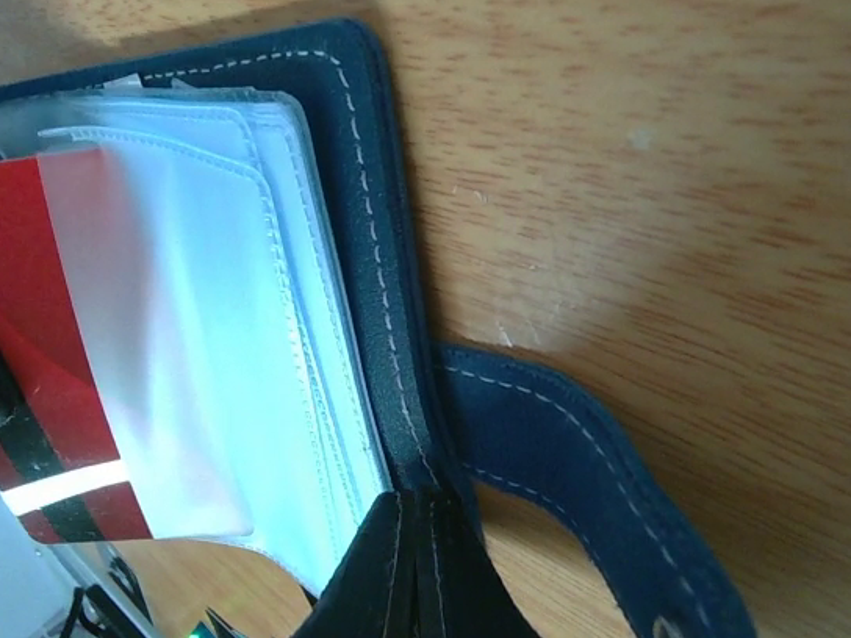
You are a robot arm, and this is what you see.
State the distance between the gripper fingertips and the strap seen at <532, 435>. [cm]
3 cm
